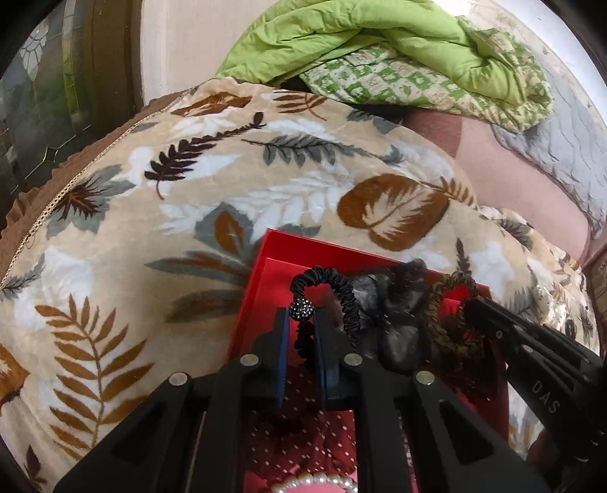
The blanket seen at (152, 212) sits 21.1 centimetres from the camera.
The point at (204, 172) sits 25.9 centimetres from the camera.
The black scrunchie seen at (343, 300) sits 14.1 centimetres from the camera.
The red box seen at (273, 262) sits 20.0 centimetres from the camera.
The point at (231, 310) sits 16.6 centimetres from the camera.
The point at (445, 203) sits 25.3 centimetres from the camera.
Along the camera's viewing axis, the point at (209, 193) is 24.2 centimetres out.
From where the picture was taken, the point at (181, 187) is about 24.2 centimetres away.
